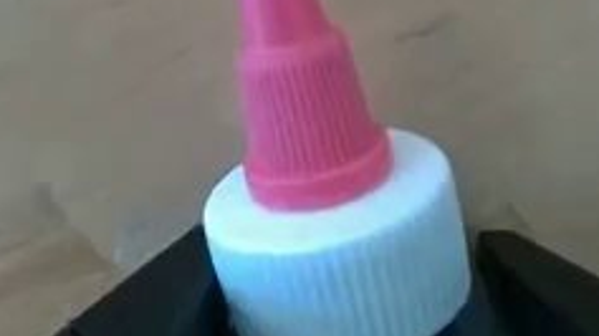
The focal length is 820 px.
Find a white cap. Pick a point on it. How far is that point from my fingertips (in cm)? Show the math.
Where the fingertips would meet: pixel (356, 261), depth ≈ 11.0 cm
White cap: pixel (342, 276), depth ≈ 7.5 cm
Ahead = object depth - fingertip depth = 7.5 - 11.0 = -3.5 cm
Right of the fingertips ≈ -0.4 cm
Down from the fingertips ≈ -0.5 cm
Straight-line distance = √(ahead² + right² + down²) = √((-3.5)² + (-0.4)² + (-0.5)²) = 3.6 cm
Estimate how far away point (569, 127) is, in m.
0.103
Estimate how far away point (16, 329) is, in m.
0.109
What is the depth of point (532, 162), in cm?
10.5
